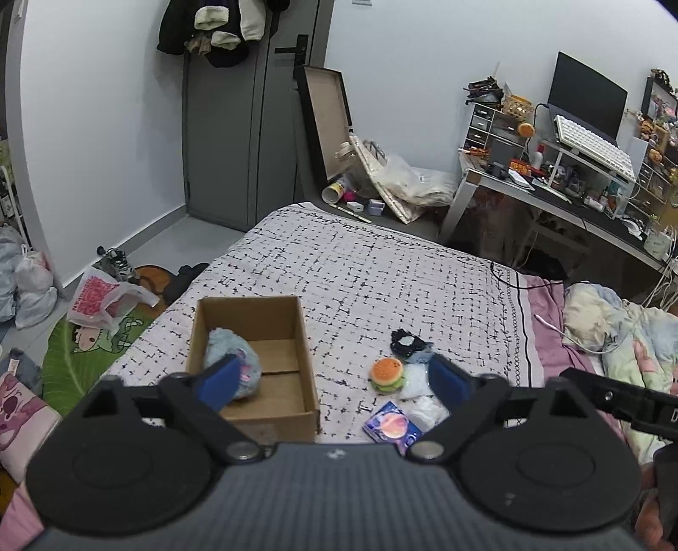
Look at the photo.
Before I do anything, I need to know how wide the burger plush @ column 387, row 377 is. 0.050 m.
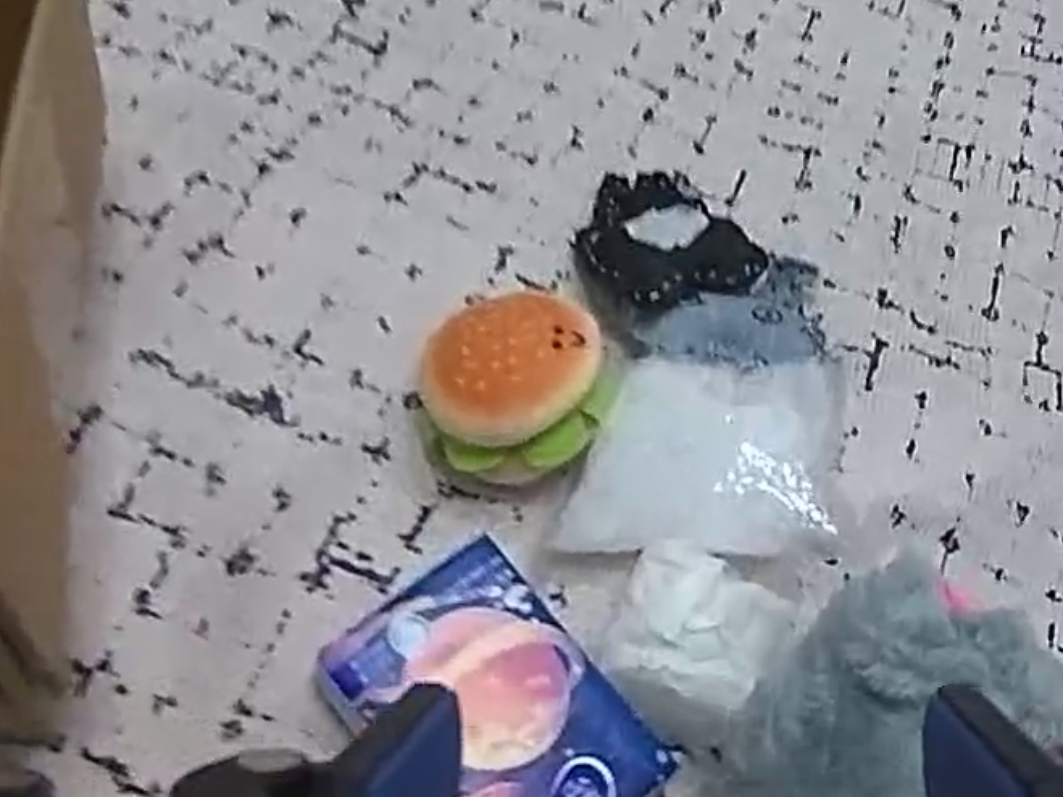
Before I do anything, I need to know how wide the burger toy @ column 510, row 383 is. 0.050 m.
